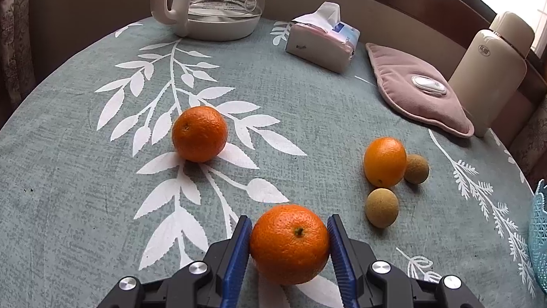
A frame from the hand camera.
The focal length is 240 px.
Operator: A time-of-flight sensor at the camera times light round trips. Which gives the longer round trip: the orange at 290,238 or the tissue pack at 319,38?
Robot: The tissue pack.
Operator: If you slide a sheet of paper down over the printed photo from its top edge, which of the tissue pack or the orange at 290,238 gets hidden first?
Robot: The tissue pack.
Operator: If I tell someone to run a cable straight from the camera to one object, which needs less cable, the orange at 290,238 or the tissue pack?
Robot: The orange.
